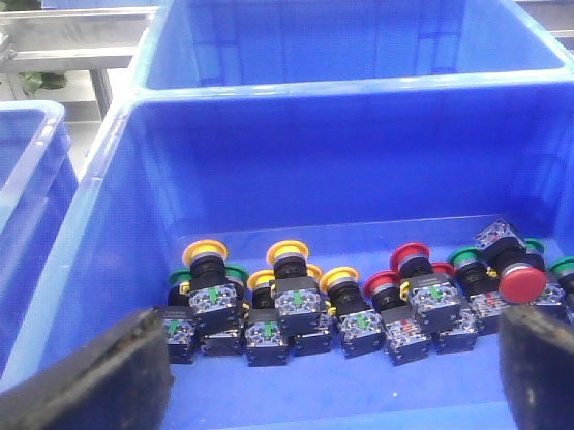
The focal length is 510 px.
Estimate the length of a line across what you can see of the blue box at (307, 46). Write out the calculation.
Real span ≈ 42.8 cm
Edges: (143, 46), (561, 46)
Apparent span = 561 − 143 = 418 px
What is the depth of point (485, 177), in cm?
52.7
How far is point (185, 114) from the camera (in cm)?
44.4
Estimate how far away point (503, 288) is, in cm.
42.8
